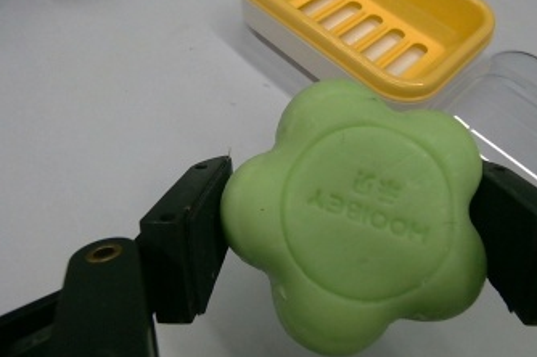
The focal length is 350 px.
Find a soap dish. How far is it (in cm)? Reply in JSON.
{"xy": [385, 29], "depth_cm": 21.7}
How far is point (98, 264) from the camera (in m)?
0.06
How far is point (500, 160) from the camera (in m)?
0.18
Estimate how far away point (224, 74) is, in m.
0.20
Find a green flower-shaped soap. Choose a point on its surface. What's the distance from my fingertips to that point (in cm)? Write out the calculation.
Where the fingertips would meet: pixel (342, 187), depth ≈ 11.2 cm
Green flower-shaped soap: pixel (346, 221), depth ≈ 7.2 cm
Forward = object depth - fingertip depth = 7.2 - 11.2 = -4.0 cm
Right of the fingertips ≈ -0.2 cm
Down from the fingertips ≈ 0.5 cm
Total distance = √(forward² + right² + down²) = √((-4.0)² + (-0.2)² + 0.5²) = 4.0 cm
